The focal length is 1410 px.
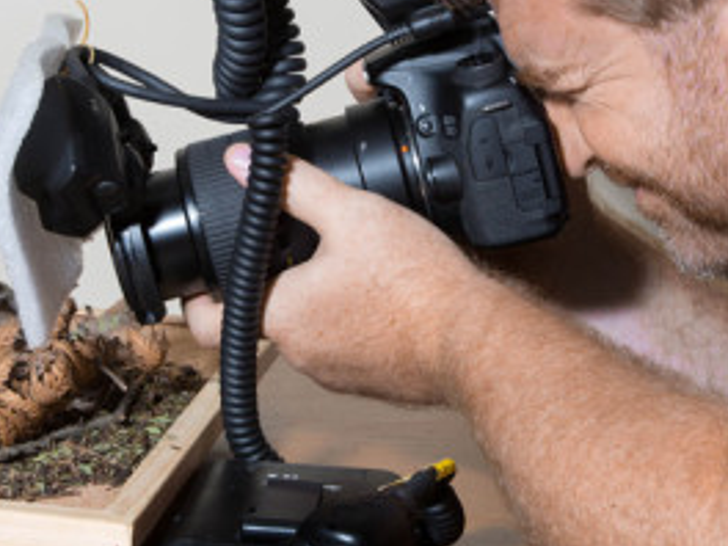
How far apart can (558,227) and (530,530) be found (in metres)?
0.22

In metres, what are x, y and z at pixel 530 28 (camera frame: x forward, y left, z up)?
(0.86, -0.10, 0.15)

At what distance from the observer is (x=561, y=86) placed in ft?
2.83

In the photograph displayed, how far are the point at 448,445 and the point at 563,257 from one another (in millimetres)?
184

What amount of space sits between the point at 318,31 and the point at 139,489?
119 centimetres

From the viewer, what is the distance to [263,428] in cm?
106

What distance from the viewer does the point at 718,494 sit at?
655 mm

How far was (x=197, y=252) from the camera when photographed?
91 centimetres

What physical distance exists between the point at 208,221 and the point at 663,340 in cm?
42

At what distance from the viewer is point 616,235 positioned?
1154 millimetres

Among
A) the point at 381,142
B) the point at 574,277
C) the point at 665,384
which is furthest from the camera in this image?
the point at 574,277

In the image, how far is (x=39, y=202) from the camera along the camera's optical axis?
0.83 metres

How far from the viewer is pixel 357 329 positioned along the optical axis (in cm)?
89

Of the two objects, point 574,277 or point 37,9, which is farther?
point 37,9

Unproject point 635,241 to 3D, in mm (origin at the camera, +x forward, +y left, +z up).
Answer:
(1165, -222, 27)

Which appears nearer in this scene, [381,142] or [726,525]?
[726,525]

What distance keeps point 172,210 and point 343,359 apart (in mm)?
146

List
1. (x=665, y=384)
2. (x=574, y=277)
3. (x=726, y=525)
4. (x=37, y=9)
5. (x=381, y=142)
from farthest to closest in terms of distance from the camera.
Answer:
(x=37, y=9)
(x=574, y=277)
(x=381, y=142)
(x=665, y=384)
(x=726, y=525)

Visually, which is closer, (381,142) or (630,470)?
(630,470)

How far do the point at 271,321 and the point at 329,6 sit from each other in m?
1.05

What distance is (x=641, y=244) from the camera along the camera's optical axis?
3.82ft

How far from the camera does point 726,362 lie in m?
1.14

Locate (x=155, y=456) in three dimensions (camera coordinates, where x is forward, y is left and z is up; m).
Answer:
(0.88, 0.13, -0.11)
